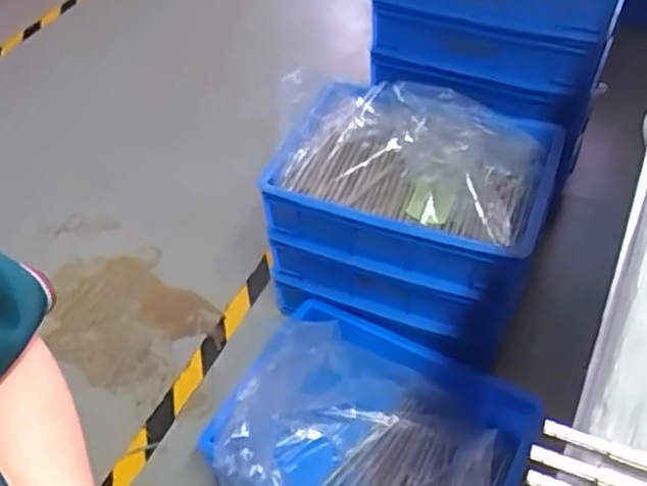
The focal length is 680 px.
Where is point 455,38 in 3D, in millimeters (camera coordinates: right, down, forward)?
(227, -351, 1162)

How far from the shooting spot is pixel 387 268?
1030 millimetres

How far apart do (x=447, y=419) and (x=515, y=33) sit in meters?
0.621

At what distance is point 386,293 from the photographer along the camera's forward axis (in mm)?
1080

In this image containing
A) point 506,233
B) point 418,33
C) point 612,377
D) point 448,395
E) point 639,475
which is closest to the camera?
point 639,475

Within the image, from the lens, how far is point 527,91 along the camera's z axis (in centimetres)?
116.2

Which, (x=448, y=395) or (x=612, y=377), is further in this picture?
(x=448, y=395)

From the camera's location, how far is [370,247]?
1.018 meters

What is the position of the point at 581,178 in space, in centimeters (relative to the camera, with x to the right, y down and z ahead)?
(53.8, -13.5, 141.5)

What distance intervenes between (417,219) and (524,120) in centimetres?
25.8

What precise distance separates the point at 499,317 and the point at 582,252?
0.525m

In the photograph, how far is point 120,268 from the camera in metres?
1.319

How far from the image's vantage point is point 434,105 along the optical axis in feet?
3.537

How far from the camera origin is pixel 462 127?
105.6 centimetres

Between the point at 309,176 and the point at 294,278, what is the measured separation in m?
0.198

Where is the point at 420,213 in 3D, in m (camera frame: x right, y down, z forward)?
(0.142, -0.042, 0.985)

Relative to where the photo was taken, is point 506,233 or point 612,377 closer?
point 612,377

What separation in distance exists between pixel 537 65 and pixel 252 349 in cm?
69.1

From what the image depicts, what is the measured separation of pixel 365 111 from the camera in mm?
1040

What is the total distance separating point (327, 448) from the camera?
3.421 feet

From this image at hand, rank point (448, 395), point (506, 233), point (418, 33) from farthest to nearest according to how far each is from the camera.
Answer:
point (418, 33), point (448, 395), point (506, 233)

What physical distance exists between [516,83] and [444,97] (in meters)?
0.170

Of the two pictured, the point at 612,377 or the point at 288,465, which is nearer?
the point at 612,377
